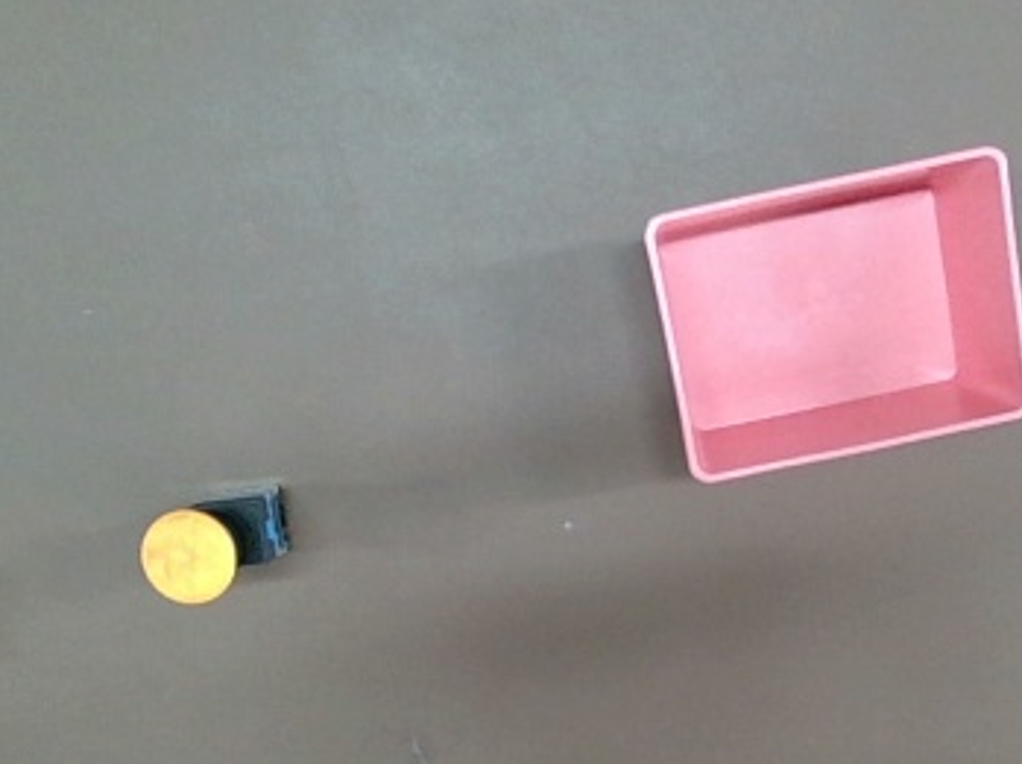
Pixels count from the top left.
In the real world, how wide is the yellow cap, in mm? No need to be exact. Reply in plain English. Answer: Around 38 mm, I'd say.
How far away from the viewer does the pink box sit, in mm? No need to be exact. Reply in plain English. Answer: That's 520 mm.
